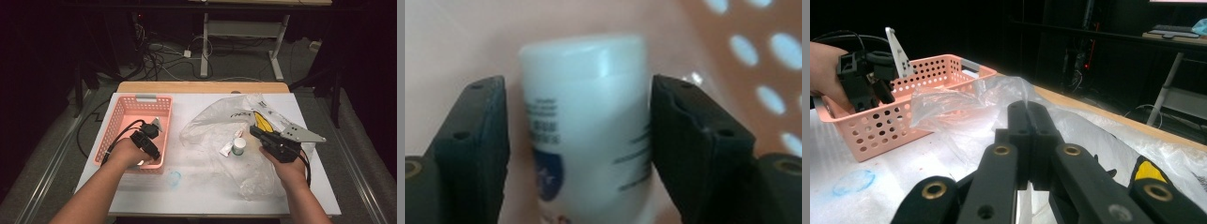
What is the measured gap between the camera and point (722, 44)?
0.104 meters

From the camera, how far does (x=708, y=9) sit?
98 mm

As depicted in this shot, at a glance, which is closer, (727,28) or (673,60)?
(727,28)

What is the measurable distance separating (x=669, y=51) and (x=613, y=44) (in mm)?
32

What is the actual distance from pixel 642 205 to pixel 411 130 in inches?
2.72

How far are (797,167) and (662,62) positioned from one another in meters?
0.050

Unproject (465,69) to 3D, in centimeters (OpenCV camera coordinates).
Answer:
(-3.9, -1.2, 10.5)

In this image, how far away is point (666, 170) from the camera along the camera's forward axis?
9.5cm

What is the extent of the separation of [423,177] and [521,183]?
0.147 ft

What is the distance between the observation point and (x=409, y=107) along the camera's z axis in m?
0.104

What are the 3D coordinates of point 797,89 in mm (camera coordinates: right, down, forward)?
(42, -5, 88)

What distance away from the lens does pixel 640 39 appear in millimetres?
93

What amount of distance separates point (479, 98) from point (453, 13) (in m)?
0.031

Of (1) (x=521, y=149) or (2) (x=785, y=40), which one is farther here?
(1) (x=521, y=149)

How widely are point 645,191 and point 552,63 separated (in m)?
0.041

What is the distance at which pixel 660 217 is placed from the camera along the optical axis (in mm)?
119

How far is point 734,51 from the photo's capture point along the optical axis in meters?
0.100

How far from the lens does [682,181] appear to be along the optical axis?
0.289ft

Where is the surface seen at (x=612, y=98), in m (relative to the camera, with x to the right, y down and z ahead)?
(0.002, -0.003, 0.091)

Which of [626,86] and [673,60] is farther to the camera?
[673,60]

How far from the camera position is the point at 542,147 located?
0.312 ft
